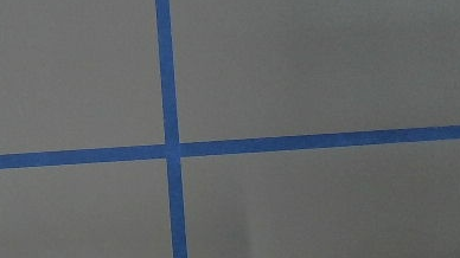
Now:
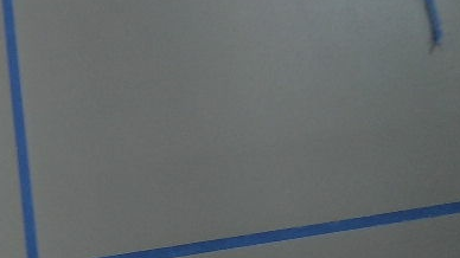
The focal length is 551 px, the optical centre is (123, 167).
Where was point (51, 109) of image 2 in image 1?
out of view
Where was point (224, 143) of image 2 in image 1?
[421, 9]
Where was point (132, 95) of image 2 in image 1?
out of view
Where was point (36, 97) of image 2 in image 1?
out of view
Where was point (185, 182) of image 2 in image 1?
[367, 54]
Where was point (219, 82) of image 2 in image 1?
out of view
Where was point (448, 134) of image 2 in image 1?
out of view
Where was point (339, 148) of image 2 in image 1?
out of view
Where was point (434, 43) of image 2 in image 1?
out of view
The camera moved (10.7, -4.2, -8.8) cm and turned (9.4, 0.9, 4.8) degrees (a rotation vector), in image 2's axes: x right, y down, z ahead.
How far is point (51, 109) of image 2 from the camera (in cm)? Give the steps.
Same point in image 1: out of view, so can't triangulate
Depth ~ 50.3 cm
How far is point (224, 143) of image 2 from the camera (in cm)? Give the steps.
Same point in image 1: (421, 9)
Lens distortion: small
Corrected for the turn = (421, 9) rotated by (-9.4, -0.9, -4.8) degrees = (390, 81)
Parallax in x = 390 - 224 = 166 px
Pixels from centre = 390 - 123 = 267 px
Depth = (focal length * move right - pixels from centre * move ahead) / parallax = (551 * 10.7 - 267 * (-8.8)) / 166 = (5895.7 - (-2349.6)) / 166 = 8245.3 / 166 = 49.7 cm
